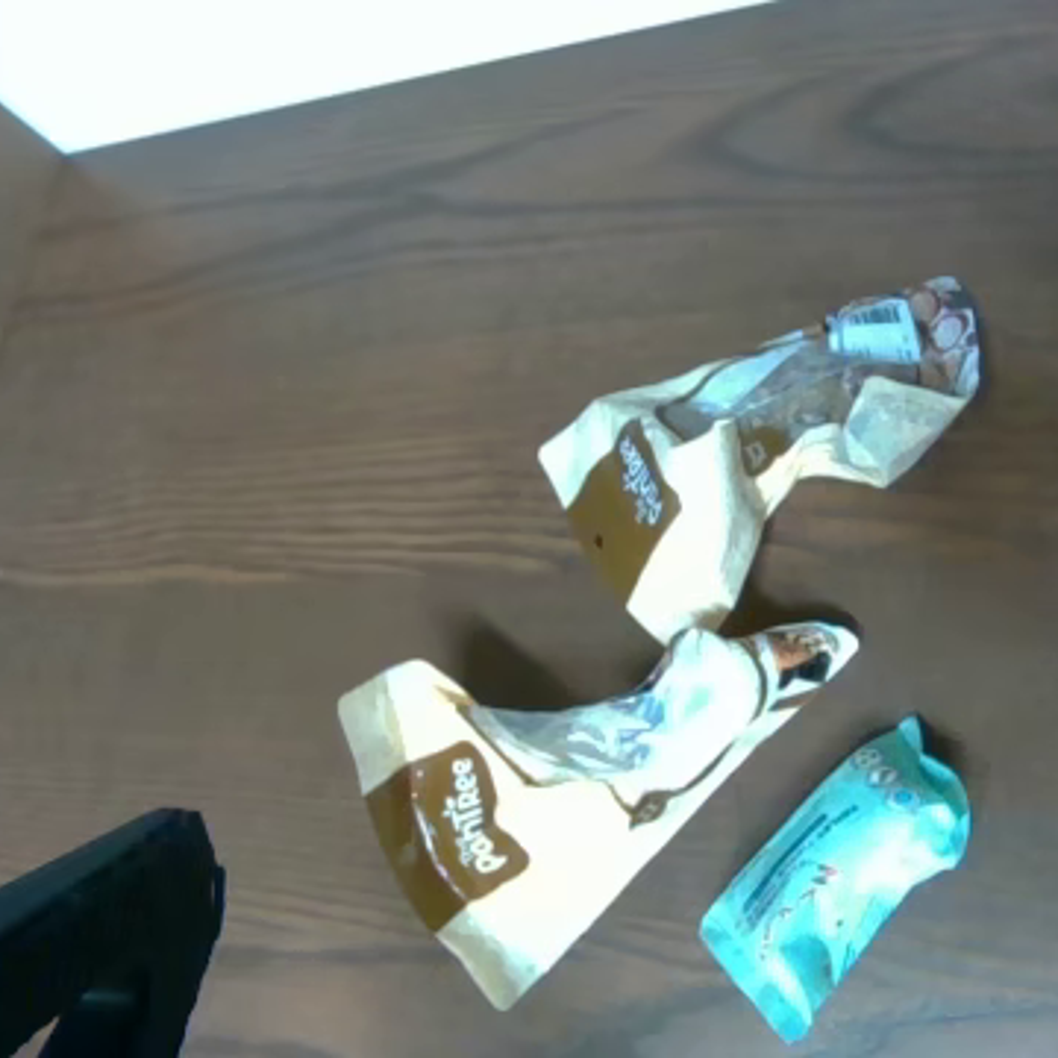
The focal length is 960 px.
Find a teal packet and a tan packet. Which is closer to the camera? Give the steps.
Teal packet: at (874, 836), depth ≈ 35.2 cm
Tan packet: at (677, 459), depth ≈ 42.0 cm
Depths: 35.2 < 42.0
Closer to the camera: teal packet
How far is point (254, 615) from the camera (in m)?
0.532
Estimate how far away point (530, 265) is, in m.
0.555
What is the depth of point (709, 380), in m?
0.483
